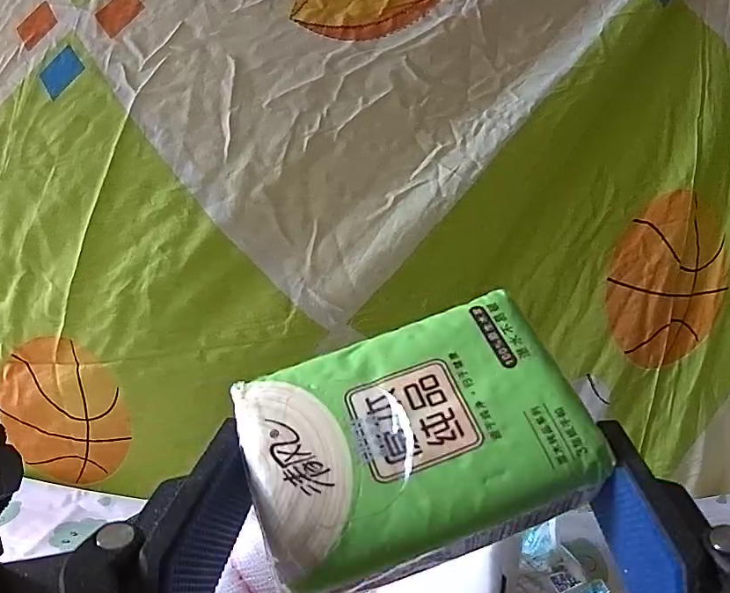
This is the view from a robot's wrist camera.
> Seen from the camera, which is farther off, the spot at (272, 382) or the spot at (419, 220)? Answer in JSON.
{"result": "spot at (419, 220)"}
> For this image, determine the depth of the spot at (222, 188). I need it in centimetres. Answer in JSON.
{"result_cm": 40}
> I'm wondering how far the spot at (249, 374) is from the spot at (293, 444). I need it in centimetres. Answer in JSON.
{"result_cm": 34}
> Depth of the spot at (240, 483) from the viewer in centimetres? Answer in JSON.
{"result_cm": 10}
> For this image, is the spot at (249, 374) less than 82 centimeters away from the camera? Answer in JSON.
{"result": true}
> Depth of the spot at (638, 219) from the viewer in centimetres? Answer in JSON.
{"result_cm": 43}
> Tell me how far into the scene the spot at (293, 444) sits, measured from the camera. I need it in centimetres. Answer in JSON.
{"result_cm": 10}
